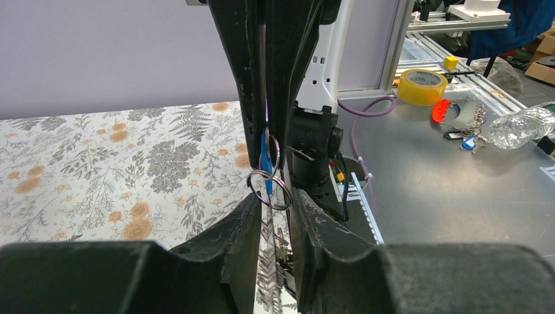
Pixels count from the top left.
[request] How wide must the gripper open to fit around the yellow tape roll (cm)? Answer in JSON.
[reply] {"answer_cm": 10.1}
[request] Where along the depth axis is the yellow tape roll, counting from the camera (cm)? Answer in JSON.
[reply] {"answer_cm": 67.4}
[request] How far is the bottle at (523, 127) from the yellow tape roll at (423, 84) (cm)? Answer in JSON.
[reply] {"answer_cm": 22.3}
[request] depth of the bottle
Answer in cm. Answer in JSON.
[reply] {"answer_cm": 52.2}
